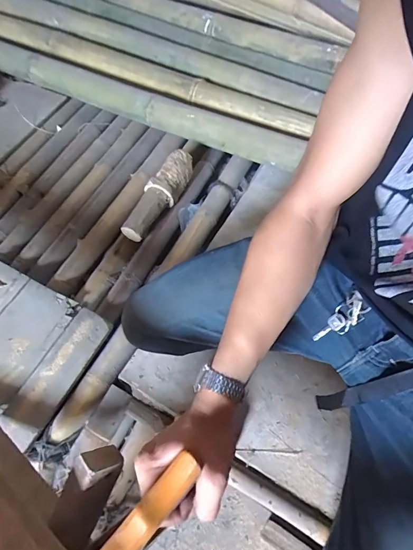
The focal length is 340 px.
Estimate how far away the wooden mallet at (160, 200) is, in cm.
80.9
